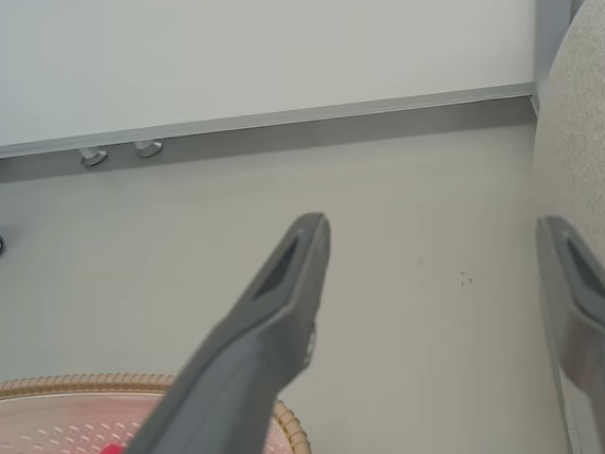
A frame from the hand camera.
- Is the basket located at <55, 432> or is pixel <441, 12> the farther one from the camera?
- Pixel <441, 12>.
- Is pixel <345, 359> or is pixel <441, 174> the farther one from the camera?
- Pixel <441, 174>.
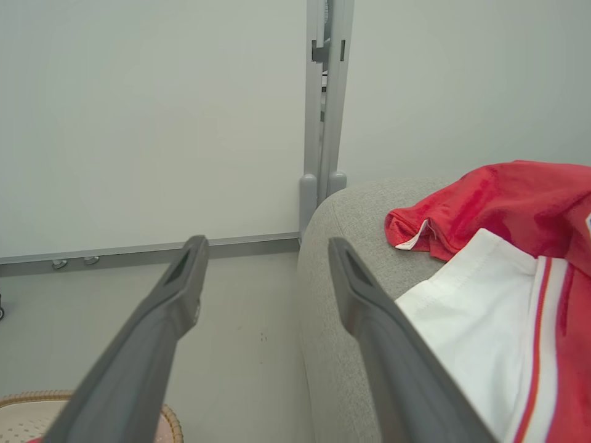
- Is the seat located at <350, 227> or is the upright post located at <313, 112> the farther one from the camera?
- The upright post.
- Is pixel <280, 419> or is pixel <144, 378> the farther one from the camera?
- Pixel <280, 419>.
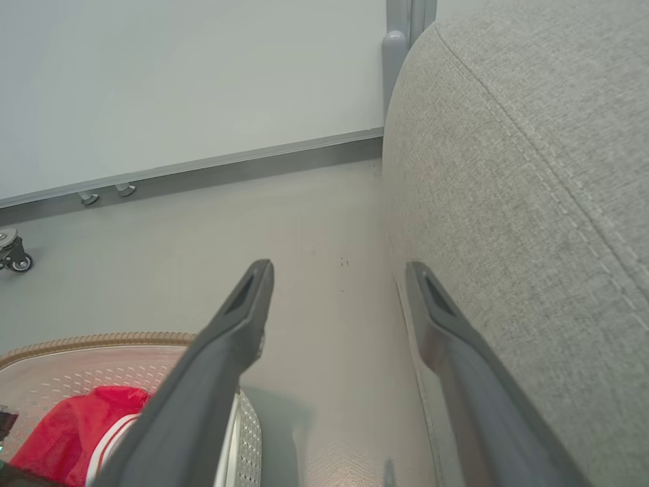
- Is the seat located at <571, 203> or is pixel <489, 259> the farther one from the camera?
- Pixel <489, 259>.
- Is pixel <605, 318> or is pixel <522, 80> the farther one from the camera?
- Pixel <522, 80>.
